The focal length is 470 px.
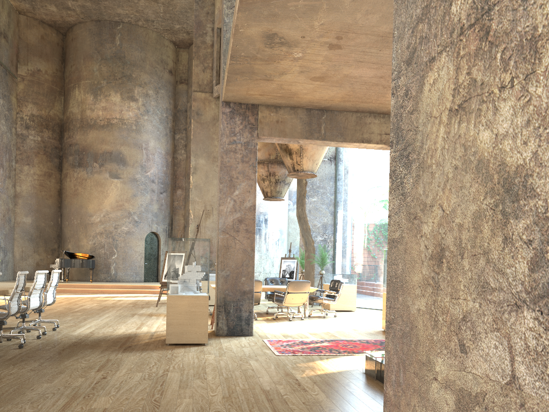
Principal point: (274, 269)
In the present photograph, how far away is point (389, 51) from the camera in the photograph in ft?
19.0

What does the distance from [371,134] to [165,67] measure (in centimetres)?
1660

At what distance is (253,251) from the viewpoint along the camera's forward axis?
25.7ft

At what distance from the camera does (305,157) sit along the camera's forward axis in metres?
12.3

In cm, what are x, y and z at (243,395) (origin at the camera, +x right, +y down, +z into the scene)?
(-28, 113, 425)

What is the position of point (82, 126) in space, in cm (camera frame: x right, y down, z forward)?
(-830, -619, 2041)

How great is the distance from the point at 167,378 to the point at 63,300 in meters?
10.9

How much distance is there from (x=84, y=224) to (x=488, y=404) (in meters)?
21.5

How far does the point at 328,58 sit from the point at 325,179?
28.5 feet

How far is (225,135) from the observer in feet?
25.4

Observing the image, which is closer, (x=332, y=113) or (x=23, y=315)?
(x=23, y=315)

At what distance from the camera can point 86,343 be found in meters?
6.79

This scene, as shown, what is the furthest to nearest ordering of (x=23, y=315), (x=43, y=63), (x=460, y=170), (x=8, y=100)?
1. (x=43, y=63)
2. (x=8, y=100)
3. (x=23, y=315)
4. (x=460, y=170)

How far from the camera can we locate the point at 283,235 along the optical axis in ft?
74.7

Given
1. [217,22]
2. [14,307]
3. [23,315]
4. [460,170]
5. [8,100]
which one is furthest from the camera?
[8,100]

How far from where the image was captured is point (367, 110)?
7.98 meters

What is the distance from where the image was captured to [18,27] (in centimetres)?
1984

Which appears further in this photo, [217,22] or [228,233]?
[217,22]

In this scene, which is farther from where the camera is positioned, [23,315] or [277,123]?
[277,123]

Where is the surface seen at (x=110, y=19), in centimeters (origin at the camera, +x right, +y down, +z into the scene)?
(-702, -1069, 2014)

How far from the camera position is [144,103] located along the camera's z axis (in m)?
20.8

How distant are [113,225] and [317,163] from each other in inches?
443

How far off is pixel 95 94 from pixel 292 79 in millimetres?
16408
